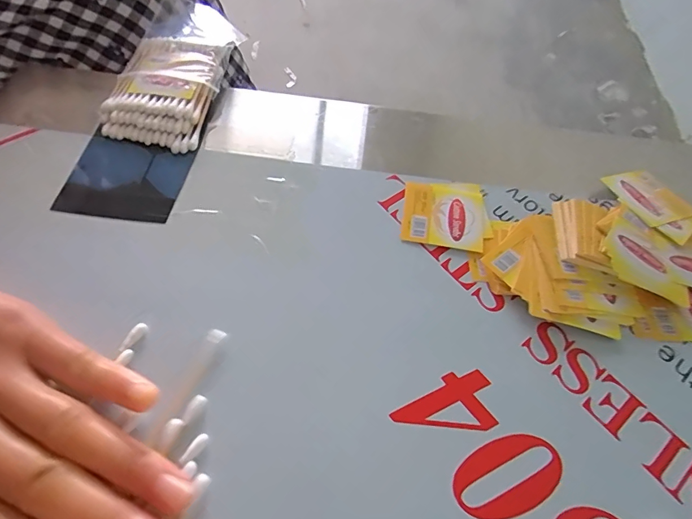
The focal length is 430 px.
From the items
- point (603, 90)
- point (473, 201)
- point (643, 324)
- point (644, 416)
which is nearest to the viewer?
point (644, 416)

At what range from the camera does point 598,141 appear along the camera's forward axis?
1053mm

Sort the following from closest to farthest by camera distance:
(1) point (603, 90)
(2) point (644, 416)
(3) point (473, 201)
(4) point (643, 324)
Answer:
1. (2) point (644, 416)
2. (4) point (643, 324)
3. (3) point (473, 201)
4. (1) point (603, 90)

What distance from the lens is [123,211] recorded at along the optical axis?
0.225 metres

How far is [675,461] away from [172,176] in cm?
27.1

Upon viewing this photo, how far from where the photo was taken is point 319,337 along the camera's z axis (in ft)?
0.663

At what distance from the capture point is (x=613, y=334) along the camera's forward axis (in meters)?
0.203

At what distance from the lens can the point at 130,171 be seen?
0.240 metres

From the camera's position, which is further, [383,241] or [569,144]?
[569,144]

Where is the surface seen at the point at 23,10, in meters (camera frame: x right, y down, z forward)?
(-0.212, -0.163, 0.282)

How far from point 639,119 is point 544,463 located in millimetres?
1077

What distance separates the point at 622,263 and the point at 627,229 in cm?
2.4

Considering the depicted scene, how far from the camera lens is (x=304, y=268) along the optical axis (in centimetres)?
21.5

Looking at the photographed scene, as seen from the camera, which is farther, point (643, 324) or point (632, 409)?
point (643, 324)

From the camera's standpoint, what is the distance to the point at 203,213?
0.735 feet

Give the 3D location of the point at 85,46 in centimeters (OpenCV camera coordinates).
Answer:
(-19.0, -15.5, 31.2)

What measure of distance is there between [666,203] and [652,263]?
47mm

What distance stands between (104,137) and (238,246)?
0.112 metres

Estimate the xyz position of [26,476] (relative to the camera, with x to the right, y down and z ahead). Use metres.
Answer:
(-0.104, 0.070, 0.140)

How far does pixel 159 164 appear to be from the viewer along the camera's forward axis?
243 mm

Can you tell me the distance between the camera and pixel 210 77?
10.76 inches

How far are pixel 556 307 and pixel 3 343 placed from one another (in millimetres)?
230

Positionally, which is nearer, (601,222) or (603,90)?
(601,222)
